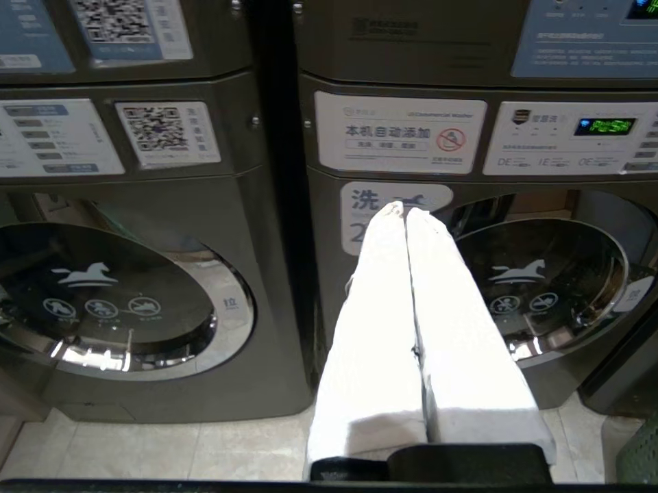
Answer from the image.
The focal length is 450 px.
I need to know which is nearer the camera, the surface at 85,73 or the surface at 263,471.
The surface at 85,73
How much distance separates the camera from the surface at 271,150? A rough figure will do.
About 0.62 m
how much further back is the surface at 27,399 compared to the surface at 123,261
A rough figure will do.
About 0.45 m
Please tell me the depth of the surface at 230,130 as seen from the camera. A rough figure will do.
About 0.56 m
